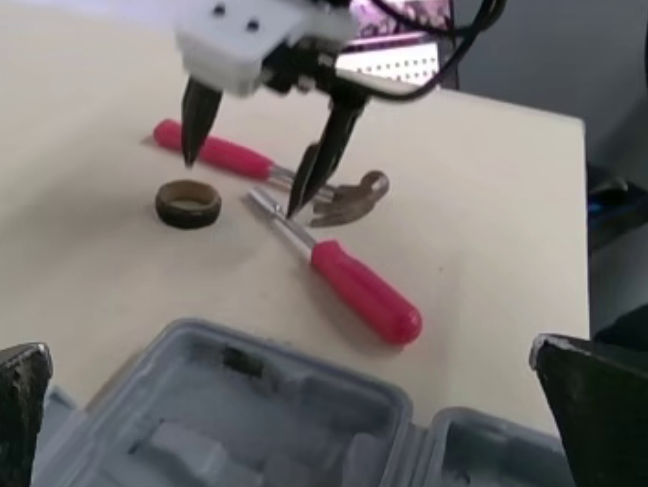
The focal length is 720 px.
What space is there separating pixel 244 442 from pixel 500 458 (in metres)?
0.105

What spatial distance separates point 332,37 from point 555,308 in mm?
192

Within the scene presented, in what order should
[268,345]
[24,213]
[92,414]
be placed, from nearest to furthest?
[92,414]
[268,345]
[24,213]

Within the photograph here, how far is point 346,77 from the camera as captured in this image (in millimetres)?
365

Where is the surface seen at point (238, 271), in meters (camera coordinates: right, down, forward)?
(-0.048, 0.016, 0.403)

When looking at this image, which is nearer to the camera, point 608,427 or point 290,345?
point 608,427

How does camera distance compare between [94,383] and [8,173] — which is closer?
[94,383]

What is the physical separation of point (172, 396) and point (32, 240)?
159 mm

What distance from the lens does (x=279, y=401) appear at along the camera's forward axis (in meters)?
0.308

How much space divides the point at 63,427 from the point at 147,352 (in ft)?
0.175

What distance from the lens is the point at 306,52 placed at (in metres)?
0.345

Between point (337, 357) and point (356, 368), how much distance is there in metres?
0.011

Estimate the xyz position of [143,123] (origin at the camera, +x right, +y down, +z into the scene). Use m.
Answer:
(-0.139, -0.092, 0.551)

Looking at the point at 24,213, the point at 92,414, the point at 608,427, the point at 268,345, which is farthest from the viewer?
the point at 24,213

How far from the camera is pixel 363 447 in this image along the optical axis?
0.283 meters

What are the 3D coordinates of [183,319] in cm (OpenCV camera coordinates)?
(-6.6, 3.6, 33.3)

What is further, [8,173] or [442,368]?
[8,173]

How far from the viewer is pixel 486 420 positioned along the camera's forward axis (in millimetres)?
308

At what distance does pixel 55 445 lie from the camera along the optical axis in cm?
26.0

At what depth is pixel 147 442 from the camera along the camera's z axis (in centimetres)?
27.3

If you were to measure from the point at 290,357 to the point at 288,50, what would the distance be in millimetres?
138

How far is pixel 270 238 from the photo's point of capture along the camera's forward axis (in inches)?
17.20

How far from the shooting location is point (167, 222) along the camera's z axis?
436 millimetres
